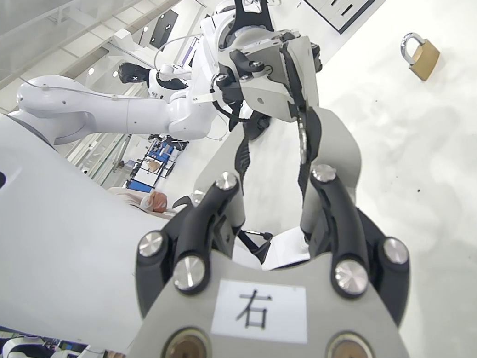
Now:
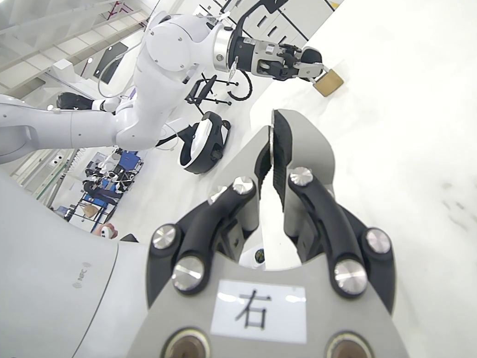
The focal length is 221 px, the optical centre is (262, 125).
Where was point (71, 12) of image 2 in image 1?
out of view
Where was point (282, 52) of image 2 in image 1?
moved
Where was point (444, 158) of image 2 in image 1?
out of view
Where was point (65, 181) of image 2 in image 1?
[132, 139]
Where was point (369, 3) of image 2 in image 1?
out of view
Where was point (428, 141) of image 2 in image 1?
out of view
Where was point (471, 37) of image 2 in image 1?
out of view
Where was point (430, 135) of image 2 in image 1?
out of view
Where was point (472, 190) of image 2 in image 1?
out of view
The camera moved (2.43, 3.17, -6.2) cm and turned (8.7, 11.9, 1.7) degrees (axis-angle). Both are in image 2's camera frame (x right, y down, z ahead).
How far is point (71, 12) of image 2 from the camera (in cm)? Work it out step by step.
In image 1: out of view, so can't triangulate
Depth ≈ 421.0 cm
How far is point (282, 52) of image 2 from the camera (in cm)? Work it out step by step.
In image 1: it moved, so can't triangulate
Depth ≈ 35.9 cm
